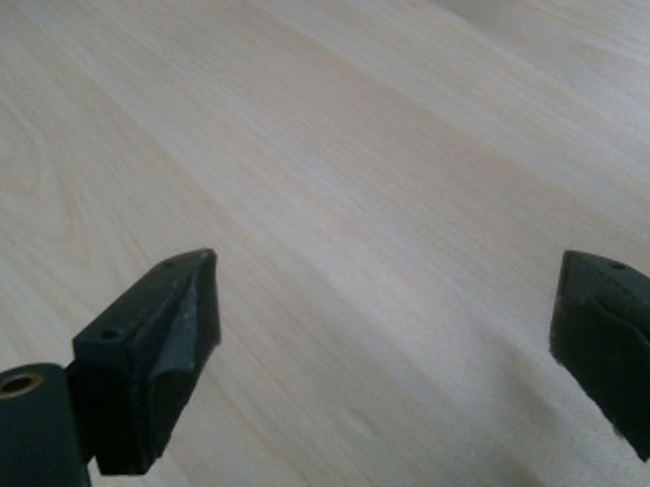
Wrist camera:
lens-to-point (428,68) distance: 176 mm
distance from point (62,178) to point (428,68): 151 mm
camera range to point (139,210): 162 mm
camera-nearest of point (567,359) and point (526,90): point (567,359)
distance point (306,161) to point (567,359): 107 mm
depth to point (62,178): 175 mm
point (306,161) depth (from camera): 162 mm
